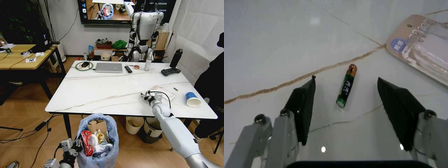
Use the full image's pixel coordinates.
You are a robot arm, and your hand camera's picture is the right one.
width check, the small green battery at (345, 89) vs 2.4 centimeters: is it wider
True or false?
false

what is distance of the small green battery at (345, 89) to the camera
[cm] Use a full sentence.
The distance between the lens and the small green battery at (345, 89) is 11.9 centimeters.

